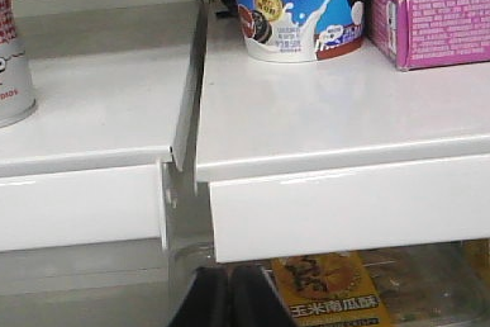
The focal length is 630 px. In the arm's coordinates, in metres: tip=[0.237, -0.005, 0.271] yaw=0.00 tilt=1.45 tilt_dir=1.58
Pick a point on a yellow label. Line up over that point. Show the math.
Yellow label: pixel (327, 290)
Where the gripper would land: below the image
Error right in the image: about 0.060 m
Error up in the image: about 0.281 m
Image right, in the arm's axes = (cos(yaw), sin(yaw)) = (cos(0.00), sin(0.00)) = (1.000, 0.000)
Image up, in the arm's axes = (-sin(yaw), cos(yaw)) = (0.000, 1.000)
Move = error right * image right + error up * image up = 0.060 * (1.000, 0.000) + 0.281 * (0.000, 1.000) = (0.060, 0.281) m
Target = tip + move = (0.237, -0.005) + (0.060, 0.281) = (0.297, 0.276) m
Distance to move = sqrt(0.060^2 + 0.281^2) = 0.287 m
Lined up already (within 0.02 m)? 0.287 >= 0.02, so no
